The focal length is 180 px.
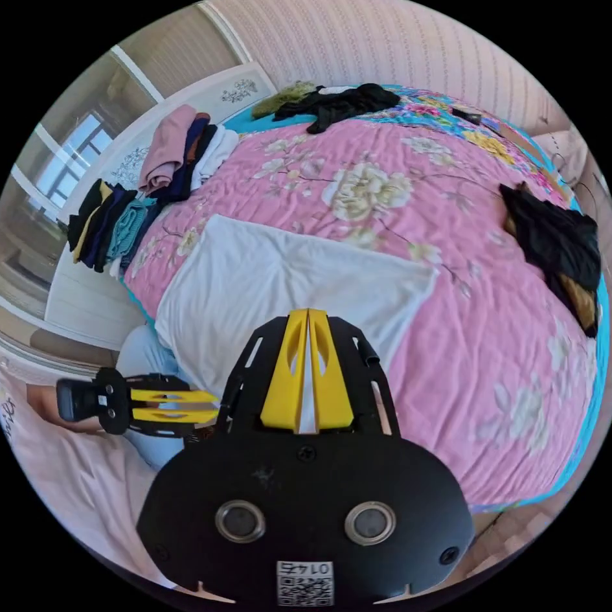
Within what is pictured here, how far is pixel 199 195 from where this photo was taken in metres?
0.414

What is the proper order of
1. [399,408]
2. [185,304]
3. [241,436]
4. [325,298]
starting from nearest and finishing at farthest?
[241,436]
[399,408]
[325,298]
[185,304]

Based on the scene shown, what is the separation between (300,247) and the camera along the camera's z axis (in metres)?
0.250

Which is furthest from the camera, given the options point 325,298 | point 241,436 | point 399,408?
point 325,298

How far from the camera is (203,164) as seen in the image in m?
0.409

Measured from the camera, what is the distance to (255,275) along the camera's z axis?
0.257 m

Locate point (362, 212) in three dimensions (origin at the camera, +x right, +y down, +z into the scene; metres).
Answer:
(0.084, -0.139, 0.244)

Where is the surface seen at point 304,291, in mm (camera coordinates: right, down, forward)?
(-3, -18, 226)

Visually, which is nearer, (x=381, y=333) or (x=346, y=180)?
(x=381, y=333)

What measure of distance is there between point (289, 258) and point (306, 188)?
0.540ft

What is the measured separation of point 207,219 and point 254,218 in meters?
0.131

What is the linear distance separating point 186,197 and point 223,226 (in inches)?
11.80

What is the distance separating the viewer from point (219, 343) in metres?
0.237

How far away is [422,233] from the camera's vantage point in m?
0.204

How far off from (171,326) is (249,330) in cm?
18.3

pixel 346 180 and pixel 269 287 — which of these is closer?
pixel 269 287

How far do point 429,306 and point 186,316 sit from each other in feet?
1.155

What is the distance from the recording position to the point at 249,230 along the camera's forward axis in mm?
293

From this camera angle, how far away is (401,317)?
0.178m

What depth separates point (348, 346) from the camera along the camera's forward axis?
87 millimetres

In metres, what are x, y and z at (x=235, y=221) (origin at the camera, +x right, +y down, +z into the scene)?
(-0.135, -0.163, 0.312)

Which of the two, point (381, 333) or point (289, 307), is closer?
point (381, 333)

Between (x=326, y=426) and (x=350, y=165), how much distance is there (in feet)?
1.331
